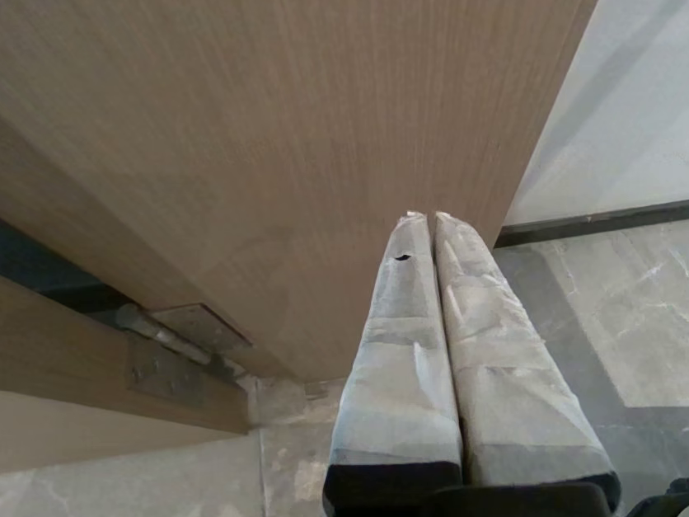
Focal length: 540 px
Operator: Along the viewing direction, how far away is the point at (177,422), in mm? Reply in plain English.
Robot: The distance from the camera to the point at (177,422) comes out to 470 mm.
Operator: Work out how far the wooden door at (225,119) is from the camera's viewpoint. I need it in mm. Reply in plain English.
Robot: Looking through the camera, the wooden door at (225,119) is about 183 mm away.
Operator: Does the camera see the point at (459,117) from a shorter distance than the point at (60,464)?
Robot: Yes.
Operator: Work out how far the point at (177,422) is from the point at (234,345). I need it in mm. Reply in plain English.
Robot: Taking depth into account, the point at (177,422) and the point at (234,345) are 87 mm apart.
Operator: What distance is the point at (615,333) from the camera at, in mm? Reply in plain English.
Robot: The camera sees the point at (615,333) at a depth of 689 mm.
